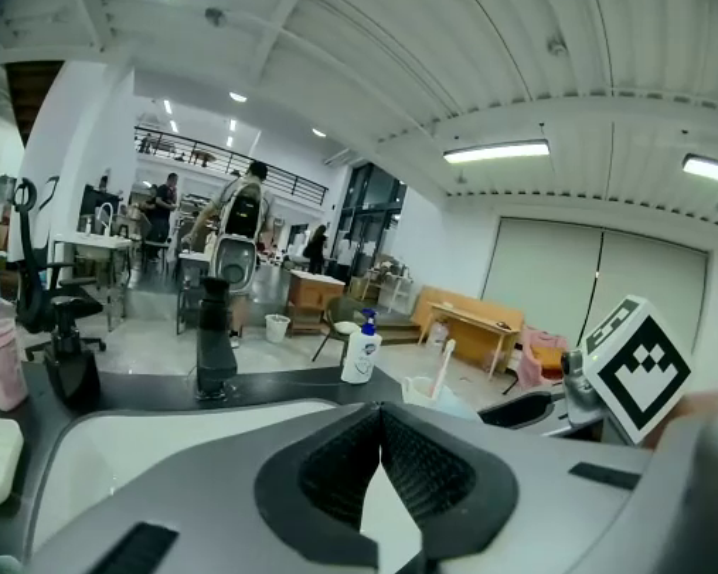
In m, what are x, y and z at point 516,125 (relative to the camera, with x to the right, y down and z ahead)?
(1.549, -1.684, 1.569)

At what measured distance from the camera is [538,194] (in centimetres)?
268.1

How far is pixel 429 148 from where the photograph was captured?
2.597 metres

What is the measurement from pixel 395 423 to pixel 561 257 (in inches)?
155.32

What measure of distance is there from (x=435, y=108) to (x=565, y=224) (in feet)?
8.686

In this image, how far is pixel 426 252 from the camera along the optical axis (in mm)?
4334

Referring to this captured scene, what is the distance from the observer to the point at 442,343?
3164 mm

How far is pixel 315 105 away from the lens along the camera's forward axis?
2.193 metres

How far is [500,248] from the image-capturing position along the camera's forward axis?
10.724 ft

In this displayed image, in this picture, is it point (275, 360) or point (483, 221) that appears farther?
point (483, 221)

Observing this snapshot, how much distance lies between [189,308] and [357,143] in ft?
9.523

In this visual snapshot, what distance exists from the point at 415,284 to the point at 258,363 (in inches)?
137.25

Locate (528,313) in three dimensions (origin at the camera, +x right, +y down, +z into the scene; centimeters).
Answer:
(269.1, 40.6, 280.0)

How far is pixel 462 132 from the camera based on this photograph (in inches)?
79.63

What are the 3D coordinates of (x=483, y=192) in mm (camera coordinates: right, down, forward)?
(2224, -1761, 3364)

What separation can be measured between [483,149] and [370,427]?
262.4 centimetres

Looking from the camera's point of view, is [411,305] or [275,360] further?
[411,305]

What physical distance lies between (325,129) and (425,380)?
3.070 m

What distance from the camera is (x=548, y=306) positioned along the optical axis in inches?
101.40

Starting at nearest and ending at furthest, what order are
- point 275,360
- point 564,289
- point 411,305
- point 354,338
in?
1. point 354,338
2. point 275,360
3. point 564,289
4. point 411,305

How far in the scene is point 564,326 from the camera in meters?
2.358

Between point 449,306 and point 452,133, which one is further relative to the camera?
point 449,306

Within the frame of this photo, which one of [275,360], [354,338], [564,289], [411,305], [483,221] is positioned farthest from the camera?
[411,305]
